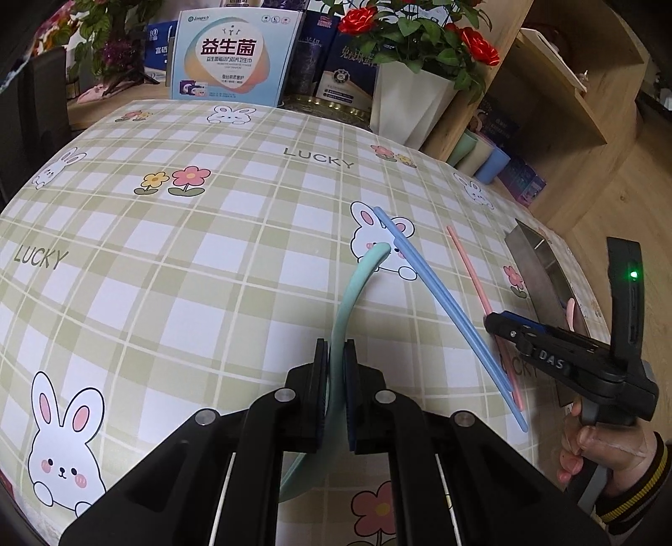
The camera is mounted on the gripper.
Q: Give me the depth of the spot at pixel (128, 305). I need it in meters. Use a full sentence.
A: Along the camera's viewing axis, the spot at pixel (128, 305) is 0.131 m out.
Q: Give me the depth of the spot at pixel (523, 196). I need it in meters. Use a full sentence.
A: Along the camera's viewing axis, the spot at pixel (523, 196) is 0.602 m out.
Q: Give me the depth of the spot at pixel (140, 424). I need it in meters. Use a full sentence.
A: Along the camera's viewing axis, the spot at pixel (140, 424) is 0.095 m out.
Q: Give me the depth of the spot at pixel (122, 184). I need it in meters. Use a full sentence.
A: Along the camera's viewing axis, the spot at pixel (122, 184) is 0.186 m out.
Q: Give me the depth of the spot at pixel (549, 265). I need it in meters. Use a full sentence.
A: Along the camera's viewing axis, the spot at pixel (549, 265) is 0.320 m out.
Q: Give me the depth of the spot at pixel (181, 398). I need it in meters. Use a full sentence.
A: Along the camera's viewing axis, the spot at pixel (181, 398) is 0.114 m out.
